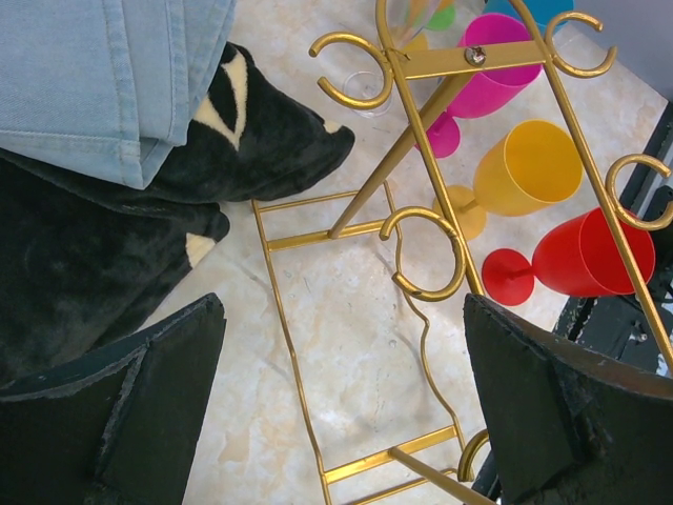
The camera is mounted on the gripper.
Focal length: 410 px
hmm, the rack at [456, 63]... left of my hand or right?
right

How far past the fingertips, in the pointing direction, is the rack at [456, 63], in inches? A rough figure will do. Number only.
4

